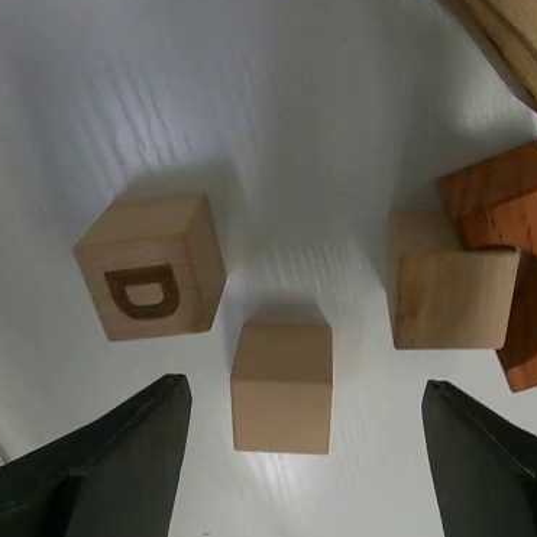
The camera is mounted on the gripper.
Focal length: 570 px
Question: In this photo, which edge of the tan block at column 450, row 293 faces toward the tan cube at column 148, row 256: left or right?
(A) left (B) right
Answer: (A) left

Question: If the tan block at column 450, row 293 and the tan cube at column 148, row 256 swapped places, would the tan block at column 450, row 293 end up farther left in the picture?
(A) yes (B) no
Answer: (A) yes

